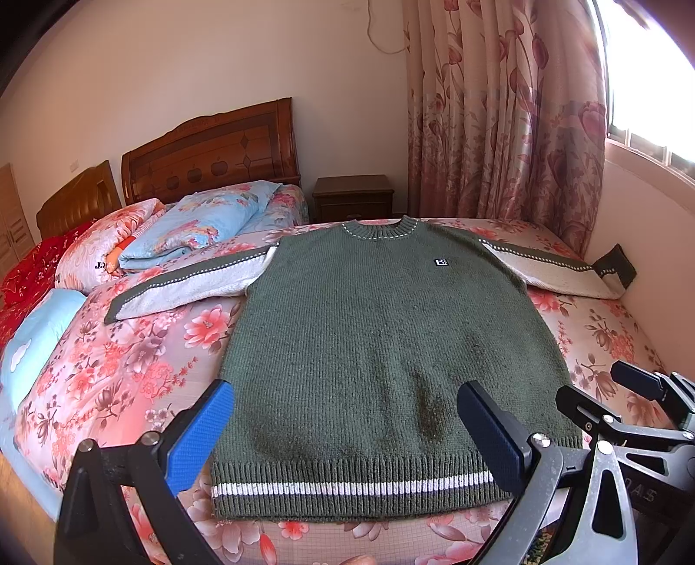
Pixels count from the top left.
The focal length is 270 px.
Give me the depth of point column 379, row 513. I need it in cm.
16.1 centimetres
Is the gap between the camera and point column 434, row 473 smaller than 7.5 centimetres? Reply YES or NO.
NO
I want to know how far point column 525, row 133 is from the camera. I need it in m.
0.418 metres
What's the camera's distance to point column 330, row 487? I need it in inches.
7.1 inches
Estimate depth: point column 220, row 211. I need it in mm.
971 millimetres
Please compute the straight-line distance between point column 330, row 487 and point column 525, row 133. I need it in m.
0.733 metres
